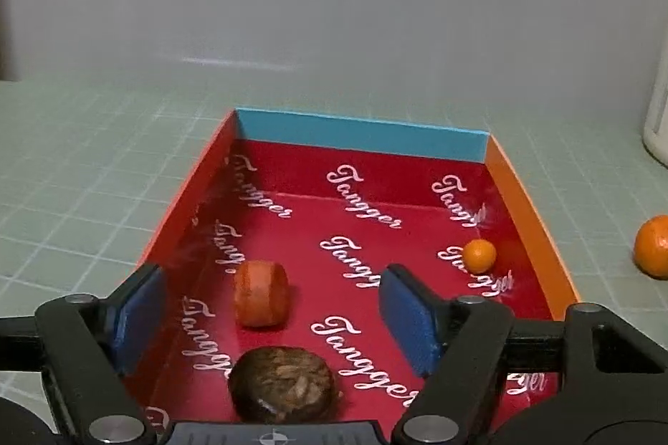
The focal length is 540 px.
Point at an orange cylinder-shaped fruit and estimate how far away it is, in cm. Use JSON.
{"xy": [260, 282], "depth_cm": 22.5}
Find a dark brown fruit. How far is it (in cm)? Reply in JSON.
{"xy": [276, 383], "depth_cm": 17.7}
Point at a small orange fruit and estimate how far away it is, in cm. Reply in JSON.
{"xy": [662, 237], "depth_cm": 25.7}
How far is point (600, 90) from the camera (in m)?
0.488
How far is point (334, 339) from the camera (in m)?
0.230
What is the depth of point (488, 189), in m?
0.303
